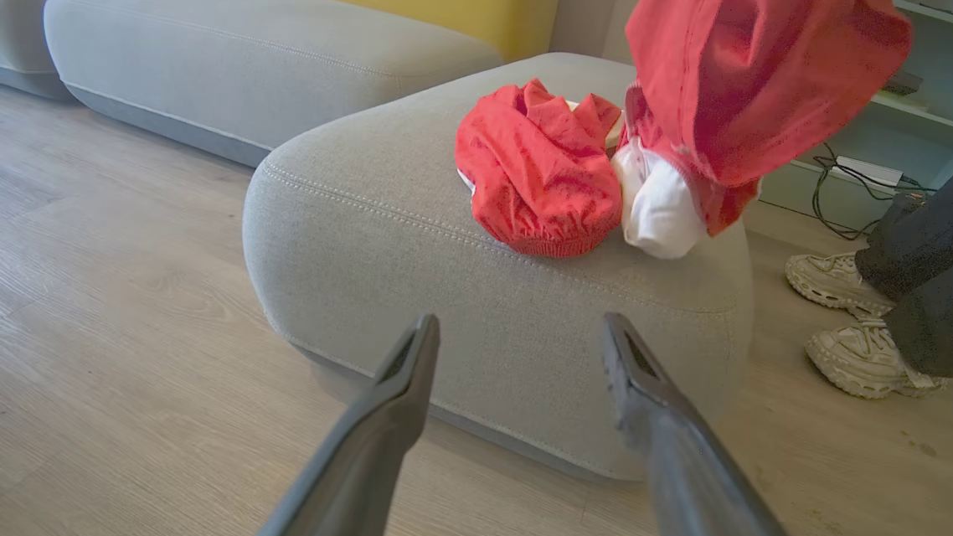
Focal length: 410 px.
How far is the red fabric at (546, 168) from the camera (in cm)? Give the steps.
True size ≈ 13.9 cm
Opposite edges: (459, 170), (611, 167)
Size in pixels = sqrt((611 - 459)^2 + (170 - 167)^2) = 152 px
Depth = focal length * true size / size in pixels = 410 * 13.9 / 152 = 37.5 cm
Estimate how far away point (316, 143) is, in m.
0.433
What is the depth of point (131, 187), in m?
0.889
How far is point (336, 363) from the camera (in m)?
0.528
